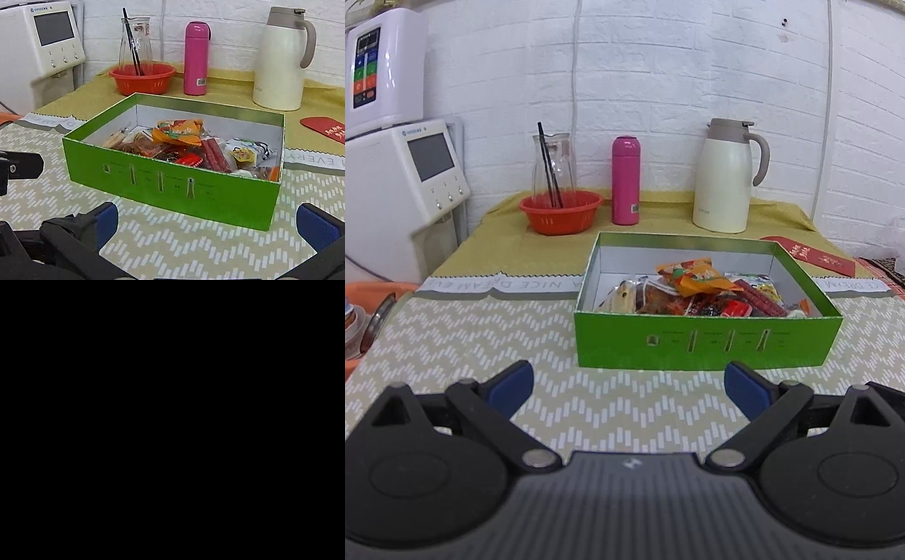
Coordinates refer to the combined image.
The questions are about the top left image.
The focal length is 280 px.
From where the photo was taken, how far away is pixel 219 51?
76.4 cm

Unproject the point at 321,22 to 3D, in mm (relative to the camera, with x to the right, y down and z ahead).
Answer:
(397, -322, 631)

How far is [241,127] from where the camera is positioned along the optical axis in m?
0.46

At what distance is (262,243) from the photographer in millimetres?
274

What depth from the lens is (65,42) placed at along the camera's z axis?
2.595ft

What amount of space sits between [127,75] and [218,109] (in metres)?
0.36

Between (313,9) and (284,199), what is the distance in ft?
1.86

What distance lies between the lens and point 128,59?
28.16 inches

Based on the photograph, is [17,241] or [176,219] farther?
[176,219]

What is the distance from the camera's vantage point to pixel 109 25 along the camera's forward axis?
2.736ft

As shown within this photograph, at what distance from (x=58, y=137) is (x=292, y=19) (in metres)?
0.57

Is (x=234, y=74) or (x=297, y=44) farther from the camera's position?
(x=234, y=74)

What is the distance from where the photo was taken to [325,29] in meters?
0.64

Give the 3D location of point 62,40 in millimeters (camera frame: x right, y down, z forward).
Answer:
(-347, -302, 778)

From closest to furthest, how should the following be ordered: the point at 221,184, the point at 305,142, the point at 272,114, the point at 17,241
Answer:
the point at 17,241 → the point at 221,184 → the point at 272,114 → the point at 305,142

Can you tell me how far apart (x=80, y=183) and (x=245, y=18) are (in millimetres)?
607

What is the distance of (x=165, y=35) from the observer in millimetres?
793

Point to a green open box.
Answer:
(170, 182)
